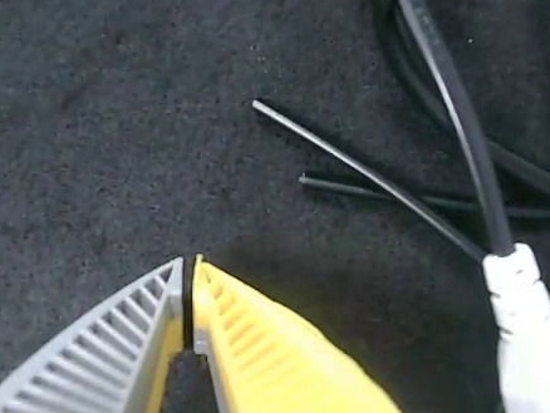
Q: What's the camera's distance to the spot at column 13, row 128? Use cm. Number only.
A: 13.7
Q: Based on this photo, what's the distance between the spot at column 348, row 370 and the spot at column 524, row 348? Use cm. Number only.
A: 3.7
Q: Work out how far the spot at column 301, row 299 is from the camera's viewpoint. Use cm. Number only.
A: 13.3
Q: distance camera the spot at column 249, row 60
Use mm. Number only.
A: 135
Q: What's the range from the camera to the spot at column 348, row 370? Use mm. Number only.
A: 93
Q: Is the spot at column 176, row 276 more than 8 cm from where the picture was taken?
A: yes
